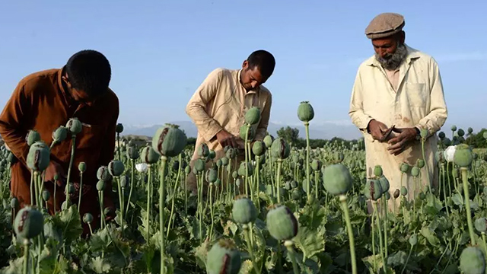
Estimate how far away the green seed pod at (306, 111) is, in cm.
219.9
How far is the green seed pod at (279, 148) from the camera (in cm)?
217.4
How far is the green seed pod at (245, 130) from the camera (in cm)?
254.7
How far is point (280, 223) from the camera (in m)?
1.239
